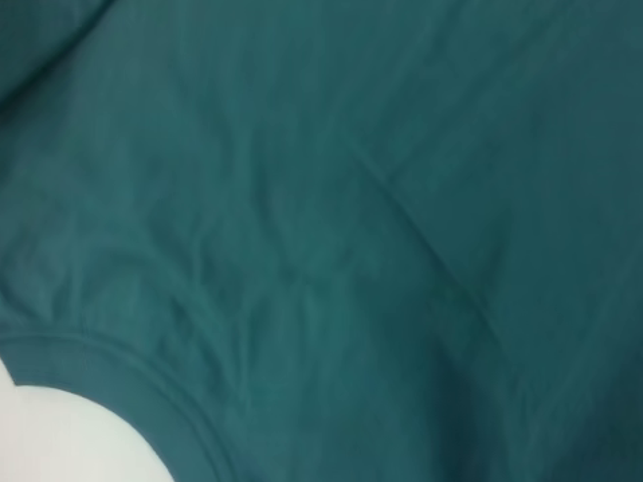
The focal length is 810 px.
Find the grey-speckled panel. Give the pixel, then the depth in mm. I don't see any grey-speckled panel in this image.
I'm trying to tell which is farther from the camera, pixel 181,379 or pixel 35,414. Pixel 35,414.
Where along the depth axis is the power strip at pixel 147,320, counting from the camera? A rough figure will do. I can't find the power strip in this picture.
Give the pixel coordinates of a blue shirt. 381,210
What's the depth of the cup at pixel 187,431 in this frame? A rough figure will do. No cup in view, so I can't say.
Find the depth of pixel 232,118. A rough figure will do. Approximately 335 mm.
